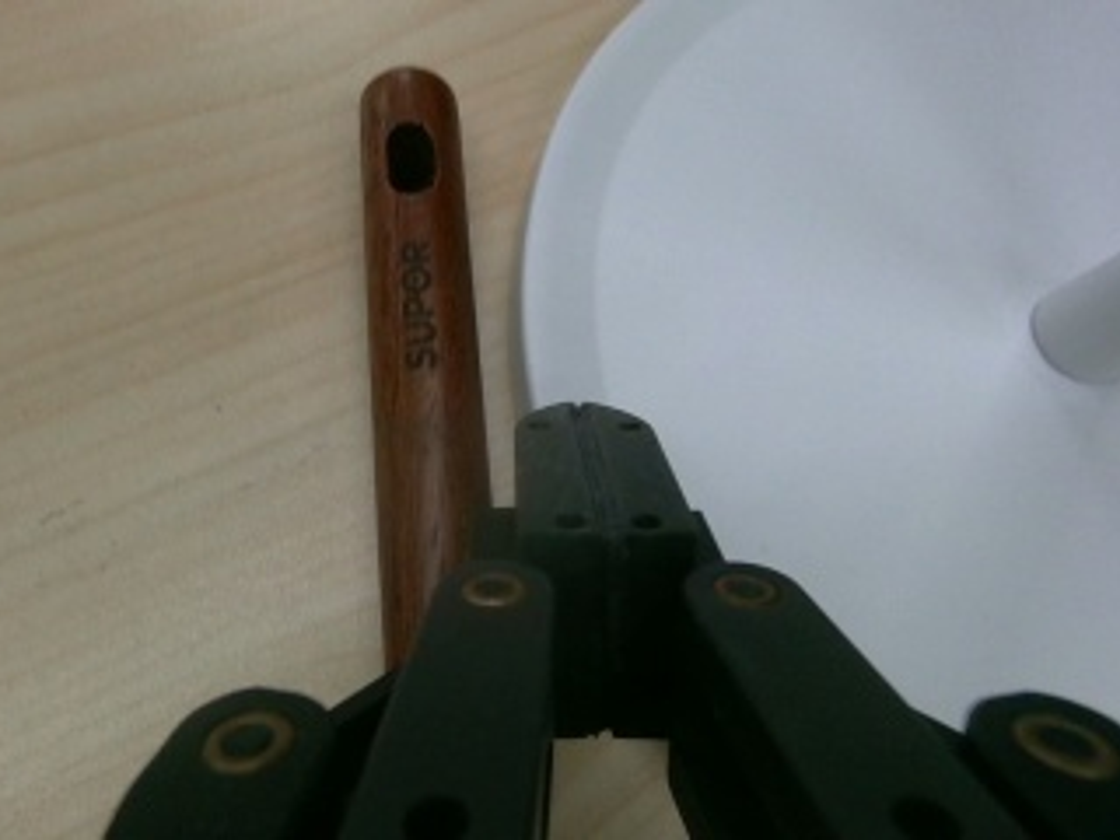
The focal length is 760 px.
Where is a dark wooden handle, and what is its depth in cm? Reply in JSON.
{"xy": [425, 334], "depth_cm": 12.1}
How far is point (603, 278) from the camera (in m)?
0.13
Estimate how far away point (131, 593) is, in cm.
11.7
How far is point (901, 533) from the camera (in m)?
0.13
